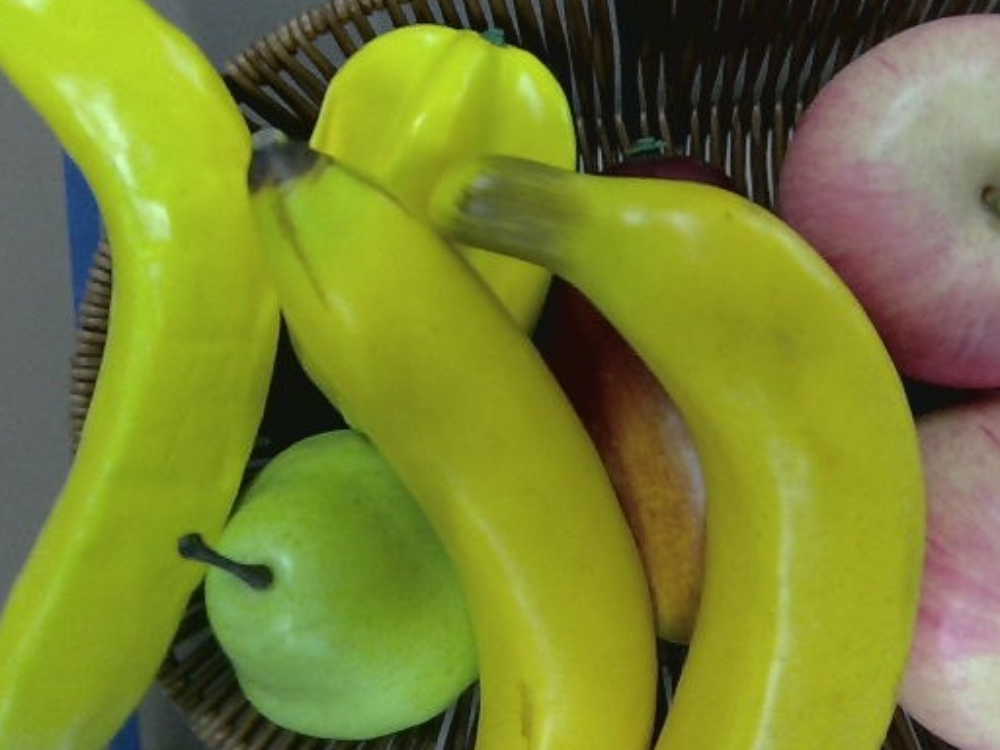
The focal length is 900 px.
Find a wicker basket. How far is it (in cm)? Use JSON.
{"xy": [776, 8], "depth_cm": 22.9}
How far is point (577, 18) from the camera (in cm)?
22.9
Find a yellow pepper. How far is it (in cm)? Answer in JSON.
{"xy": [446, 125], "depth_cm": 19.2}
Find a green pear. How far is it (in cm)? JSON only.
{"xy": [336, 624], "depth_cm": 18.8}
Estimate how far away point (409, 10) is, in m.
0.227
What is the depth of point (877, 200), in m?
0.185
